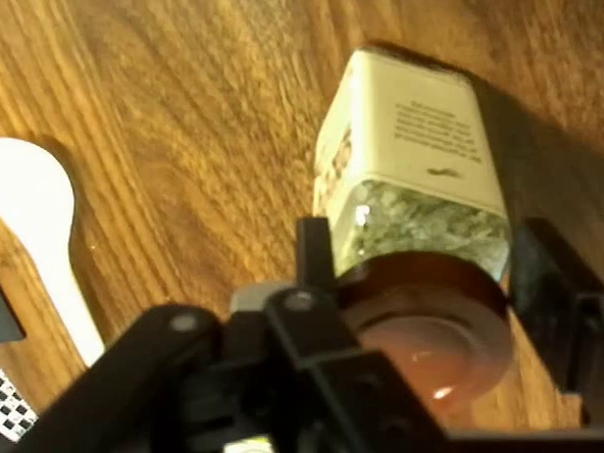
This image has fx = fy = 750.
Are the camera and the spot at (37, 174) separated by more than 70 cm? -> no
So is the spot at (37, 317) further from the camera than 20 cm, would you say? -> yes
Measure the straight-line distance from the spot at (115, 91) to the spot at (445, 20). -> Somewhere around 11.9 cm.
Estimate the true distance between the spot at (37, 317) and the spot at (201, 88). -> Looks like 14.4 cm.
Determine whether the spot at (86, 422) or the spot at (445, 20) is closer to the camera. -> The spot at (86, 422).
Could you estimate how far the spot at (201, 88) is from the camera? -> Around 26.4 cm.
